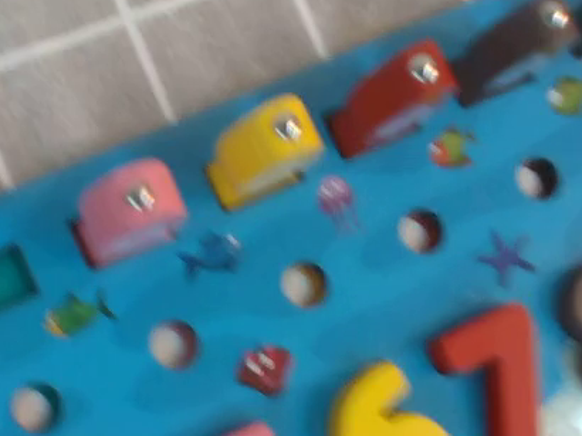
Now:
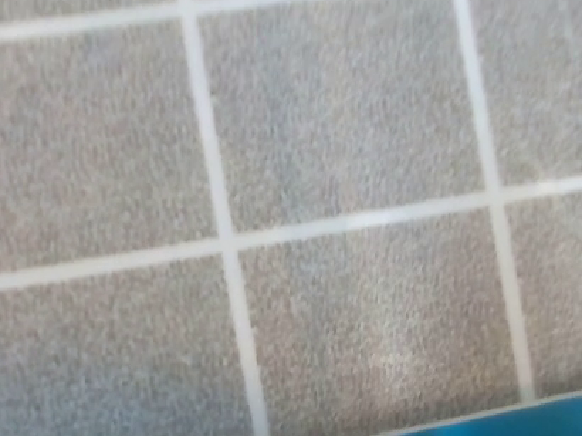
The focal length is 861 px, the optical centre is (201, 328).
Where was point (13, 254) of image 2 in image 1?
out of view
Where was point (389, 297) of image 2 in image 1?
[77, 98]
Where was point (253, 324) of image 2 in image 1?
out of view
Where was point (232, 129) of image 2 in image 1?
out of view
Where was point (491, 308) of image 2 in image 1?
[145, 94]
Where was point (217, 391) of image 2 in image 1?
out of view
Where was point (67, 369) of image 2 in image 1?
out of view
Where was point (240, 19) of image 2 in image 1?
out of view
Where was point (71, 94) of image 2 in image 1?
out of view
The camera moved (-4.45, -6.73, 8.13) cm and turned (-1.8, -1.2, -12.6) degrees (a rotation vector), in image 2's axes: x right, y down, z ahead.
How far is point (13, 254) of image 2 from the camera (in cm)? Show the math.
In image 1: out of view, so can't triangulate
Depth ~ 13.6 cm
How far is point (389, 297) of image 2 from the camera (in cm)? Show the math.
In image 1: (77, 98)
Lens distortion: small
Without the rotation = (77, 98) rotated by (1.8, 1.2, 12.6) degrees = (151, 50)
Disparity in y = 50 - 297 = -247 px
Pixels from centre = 50 - 328 = -278 px
Depth = (focal length * move down - pixels from centre * move ahead) / disparity = (861 * (-6.73) - (-278) * 8.13) / (-247) = (-5794.53 - (-2260.14)) / (-247) = -3534.39 / (-247) = 14.3 cm
